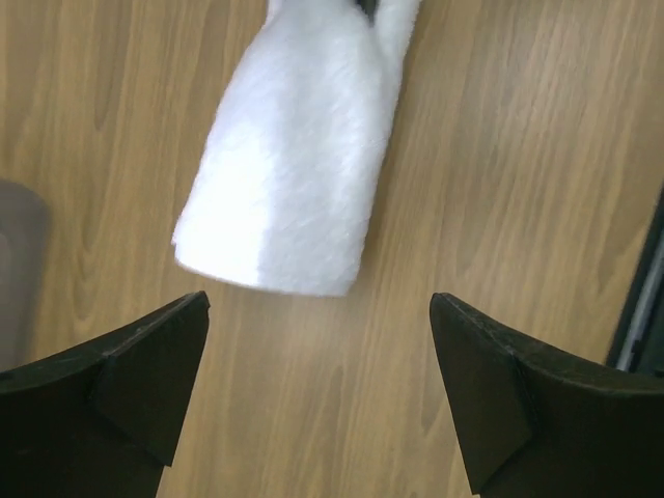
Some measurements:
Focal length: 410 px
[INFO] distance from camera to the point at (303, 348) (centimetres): 30.4
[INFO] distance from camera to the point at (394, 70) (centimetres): 21.9
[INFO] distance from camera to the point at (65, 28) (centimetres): 29.8
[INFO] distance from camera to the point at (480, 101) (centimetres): 26.4
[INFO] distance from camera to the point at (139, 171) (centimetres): 30.4
